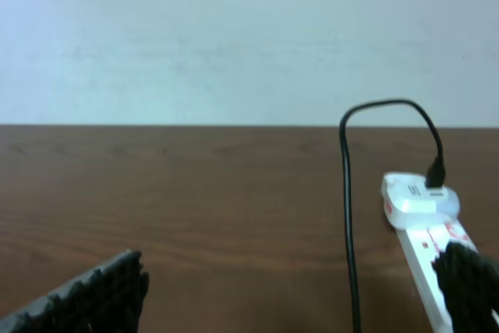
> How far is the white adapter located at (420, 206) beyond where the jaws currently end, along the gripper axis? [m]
0.182 m
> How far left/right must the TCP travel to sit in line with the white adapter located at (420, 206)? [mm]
137 mm right
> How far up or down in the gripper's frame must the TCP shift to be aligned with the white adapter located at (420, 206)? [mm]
89 mm down
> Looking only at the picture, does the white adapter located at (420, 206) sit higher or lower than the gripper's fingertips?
higher
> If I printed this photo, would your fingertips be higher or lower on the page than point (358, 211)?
lower
